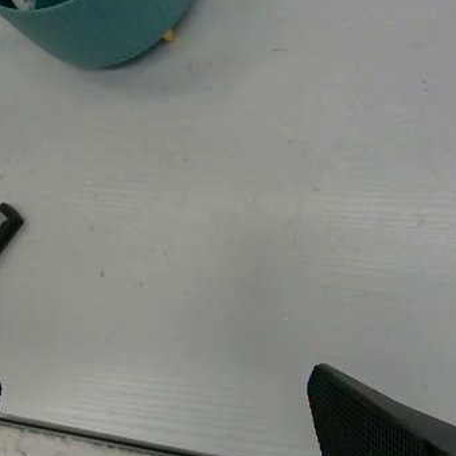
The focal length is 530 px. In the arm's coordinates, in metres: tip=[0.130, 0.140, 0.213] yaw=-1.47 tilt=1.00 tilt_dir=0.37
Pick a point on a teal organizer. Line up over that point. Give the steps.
Teal organizer: at (92, 22)
Spot straight below the gripper: (279, 356)
Gap right in the image ≈ -0.095 m
Gap up in the image ≈ 0.202 m
Image right, in the arm's axes = (cos(yaw), sin(yaw)) = (cos(-1.47), sin(-1.47)) = (0.101, -0.995)
Image up, in the arm's axes = (-sin(yaw), cos(yaw)) = (0.995, 0.101)
Move = gap right * image right + gap up * image up = -0.095 * (0.101, -0.995) + 0.202 * (0.995, 0.101) = (0.191, 0.115) m
Target = tip + move = (0.130, 0.140) + (0.191, 0.115) = (0.321, 0.255) m
Length of the move = sqrt(0.191^2 + 0.115^2) = 0.223 m
Lined up before moving (within 0.02 m)? 0.223 >= 0.02, so no
